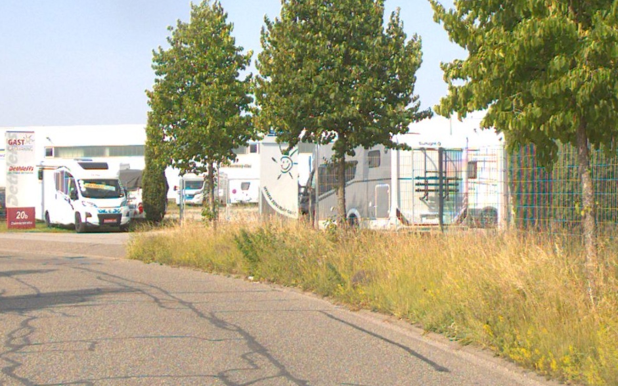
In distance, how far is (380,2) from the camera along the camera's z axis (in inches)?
693

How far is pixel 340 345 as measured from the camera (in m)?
10.0

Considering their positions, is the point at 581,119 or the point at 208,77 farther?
the point at 208,77

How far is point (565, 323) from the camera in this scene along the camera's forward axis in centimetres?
905

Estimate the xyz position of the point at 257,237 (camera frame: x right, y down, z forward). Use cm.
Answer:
(-92, 76, 1873)

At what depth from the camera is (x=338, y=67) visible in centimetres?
1687

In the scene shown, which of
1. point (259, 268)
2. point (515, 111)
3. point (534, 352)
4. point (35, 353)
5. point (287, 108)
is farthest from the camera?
point (259, 268)

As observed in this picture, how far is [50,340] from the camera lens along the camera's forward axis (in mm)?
10426

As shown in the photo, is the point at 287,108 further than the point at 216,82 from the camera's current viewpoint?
No

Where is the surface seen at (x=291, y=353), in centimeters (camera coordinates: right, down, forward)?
(-15, 137, 953)

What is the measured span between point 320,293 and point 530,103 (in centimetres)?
582

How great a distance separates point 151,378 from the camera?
8158 mm

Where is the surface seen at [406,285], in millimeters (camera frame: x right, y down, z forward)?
(1184, 1076, 12878)

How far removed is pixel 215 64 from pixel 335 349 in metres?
15.4

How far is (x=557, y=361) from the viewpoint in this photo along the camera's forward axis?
830 centimetres

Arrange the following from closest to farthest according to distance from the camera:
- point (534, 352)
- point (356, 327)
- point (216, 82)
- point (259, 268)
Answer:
point (534, 352) < point (356, 327) < point (259, 268) < point (216, 82)

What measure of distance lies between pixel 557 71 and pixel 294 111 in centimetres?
745

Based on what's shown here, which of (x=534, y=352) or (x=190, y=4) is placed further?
(x=190, y=4)

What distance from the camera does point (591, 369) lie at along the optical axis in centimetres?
772

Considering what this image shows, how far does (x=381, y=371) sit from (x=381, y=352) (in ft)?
3.09

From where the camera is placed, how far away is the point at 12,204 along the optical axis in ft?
147

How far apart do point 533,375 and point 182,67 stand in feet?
55.2

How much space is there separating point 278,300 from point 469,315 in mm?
4267
